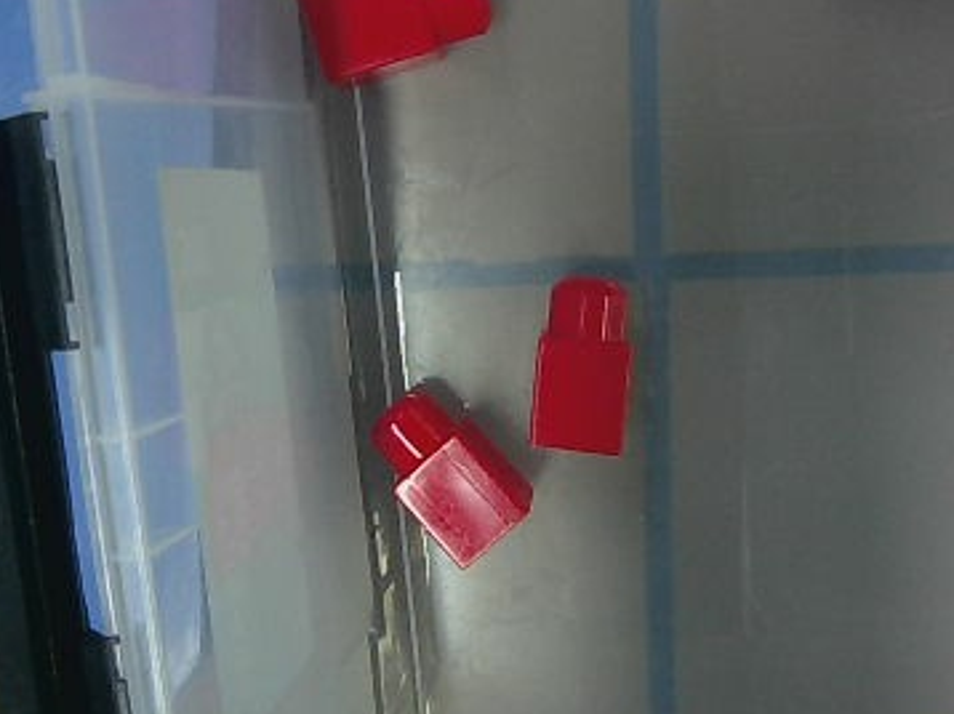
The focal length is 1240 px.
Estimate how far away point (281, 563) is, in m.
0.363
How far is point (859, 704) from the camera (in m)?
0.453
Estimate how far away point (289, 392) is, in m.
0.382
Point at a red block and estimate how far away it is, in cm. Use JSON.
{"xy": [582, 387], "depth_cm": 40.4}
